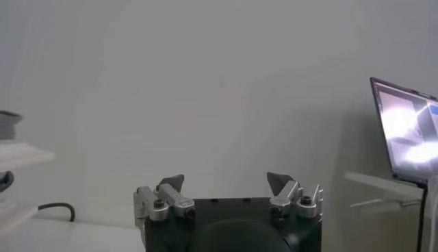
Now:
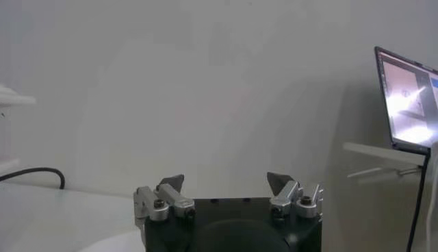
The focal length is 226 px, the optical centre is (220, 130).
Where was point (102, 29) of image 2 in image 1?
[113, 70]
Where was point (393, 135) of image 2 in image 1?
[393, 165]
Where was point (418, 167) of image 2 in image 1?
[419, 199]
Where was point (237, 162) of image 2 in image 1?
[240, 192]
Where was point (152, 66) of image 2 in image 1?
[159, 102]
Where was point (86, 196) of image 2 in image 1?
[95, 229]
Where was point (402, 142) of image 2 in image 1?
[402, 172]
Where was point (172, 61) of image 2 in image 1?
[177, 98]
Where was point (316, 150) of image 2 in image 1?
[319, 178]
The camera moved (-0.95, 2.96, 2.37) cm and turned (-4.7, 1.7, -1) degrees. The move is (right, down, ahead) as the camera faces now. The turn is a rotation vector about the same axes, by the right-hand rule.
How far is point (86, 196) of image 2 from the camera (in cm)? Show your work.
Same point in image 1: (95, 229)
Lens distortion: small
Without the rotation = (95, 229) rotated by (4.7, -1.7, 1) degrees = (89, 207)
Disparity in y = 207 - 196 = 11 px
Pixels from centre = 207 - 130 = 77 px
Depth = (focal length × move down - pixels from centre × move ahead) / disparity = (226 × 2.96 - 77 × 2.37) / 11 = (668.96 - 182.49) / 11 = 486.47 / 11 = 44.2 cm
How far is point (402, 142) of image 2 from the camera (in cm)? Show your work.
Same point in image 1: (402, 172)
Lens distortion: small
Without the rotation = (402, 172) rotated by (4.7, -1.7, 1) degrees = (389, 155)
Disparity in x = 389 - 402 = -13 px
Pixels from centre = 389 - 220 = 169 px
Depth = (focal length × move right - pixels from centre × move ahead) / disparity = (226 × (-0.95) - 169 × 2.37) / (-13) = (-214.7 - 400.53) / (-13) = -615.23 / (-13) = 47.3 cm
